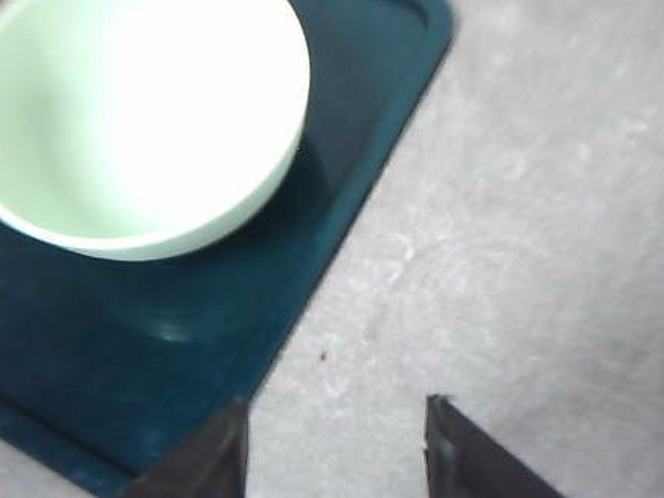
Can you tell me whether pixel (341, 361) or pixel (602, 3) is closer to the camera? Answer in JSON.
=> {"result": "pixel (341, 361)"}
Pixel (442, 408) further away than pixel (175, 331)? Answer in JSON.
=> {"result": false}
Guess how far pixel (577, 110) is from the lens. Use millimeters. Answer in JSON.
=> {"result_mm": 312}
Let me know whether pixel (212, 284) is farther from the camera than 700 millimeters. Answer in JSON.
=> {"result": false}
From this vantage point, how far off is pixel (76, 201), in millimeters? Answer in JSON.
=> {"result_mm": 290}
